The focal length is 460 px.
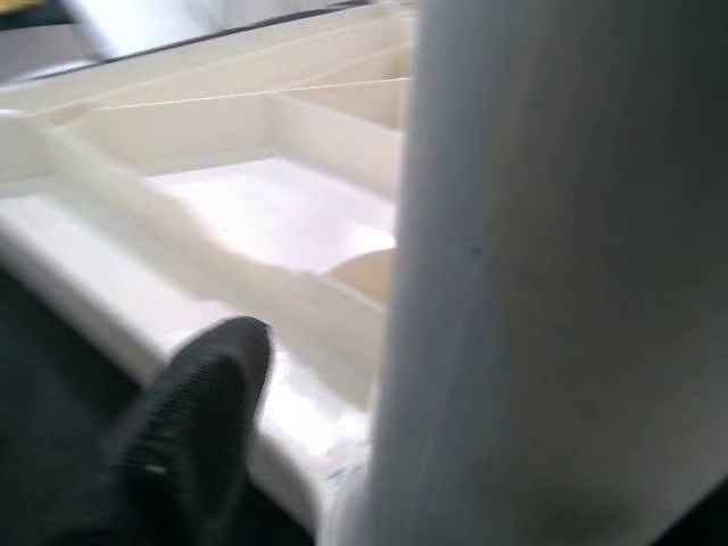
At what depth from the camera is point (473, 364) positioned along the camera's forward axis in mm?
75

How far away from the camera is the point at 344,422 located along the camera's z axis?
11.0 centimetres

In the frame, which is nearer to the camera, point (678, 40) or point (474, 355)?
point (678, 40)

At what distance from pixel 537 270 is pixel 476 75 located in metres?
0.027

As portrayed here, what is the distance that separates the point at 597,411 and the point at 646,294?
2.1 cm

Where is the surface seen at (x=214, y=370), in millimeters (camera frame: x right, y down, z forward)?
(-24, 16, 73)

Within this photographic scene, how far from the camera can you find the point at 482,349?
0.239 ft

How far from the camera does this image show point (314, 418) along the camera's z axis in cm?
10.9

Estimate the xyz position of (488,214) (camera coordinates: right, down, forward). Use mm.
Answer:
(18, -8, 65)

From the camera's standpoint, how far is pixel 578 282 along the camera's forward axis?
0.059 meters

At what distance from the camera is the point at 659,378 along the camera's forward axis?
63 mm

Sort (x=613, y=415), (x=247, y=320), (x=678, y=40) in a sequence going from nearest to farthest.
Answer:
(x=678, y=40) → (x=613, y=415) → (x=247, y=320)

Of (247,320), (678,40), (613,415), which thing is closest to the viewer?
(678,40)

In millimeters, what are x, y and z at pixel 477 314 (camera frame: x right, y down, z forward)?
(17, 7, 71)

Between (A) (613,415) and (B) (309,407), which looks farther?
(B) (309,407)

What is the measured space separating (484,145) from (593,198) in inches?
0.65

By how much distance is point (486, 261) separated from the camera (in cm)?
6.7

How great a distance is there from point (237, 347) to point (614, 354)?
0.060 m

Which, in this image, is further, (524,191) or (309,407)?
(309,407)

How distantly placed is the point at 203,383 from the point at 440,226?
43 millimetres

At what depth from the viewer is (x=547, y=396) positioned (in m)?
0.069

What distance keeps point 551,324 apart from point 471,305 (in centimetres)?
1.2

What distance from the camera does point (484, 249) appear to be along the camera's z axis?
67 millimetres
